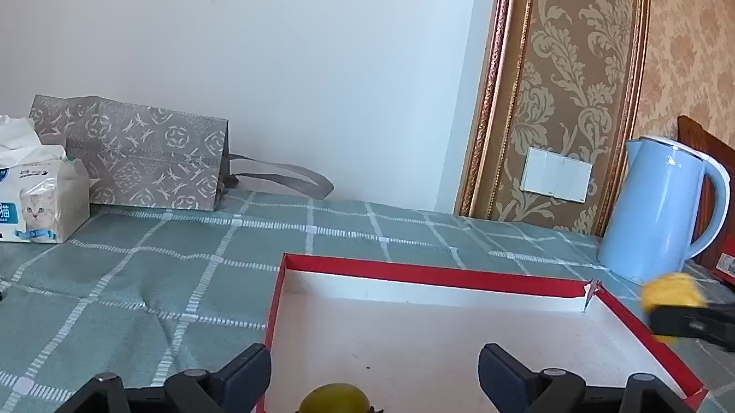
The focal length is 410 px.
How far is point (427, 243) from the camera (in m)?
0.53
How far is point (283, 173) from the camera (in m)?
0.59
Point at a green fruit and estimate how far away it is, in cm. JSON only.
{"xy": [335, 402], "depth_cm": 18.3}
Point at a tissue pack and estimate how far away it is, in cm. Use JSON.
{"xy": [24, 205], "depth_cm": 29.4}
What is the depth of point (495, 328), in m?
0.34
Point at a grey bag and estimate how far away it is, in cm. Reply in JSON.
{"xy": [144, 157], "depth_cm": 43.8}
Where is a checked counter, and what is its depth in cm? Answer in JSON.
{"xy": [106, 303], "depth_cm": 26.3}
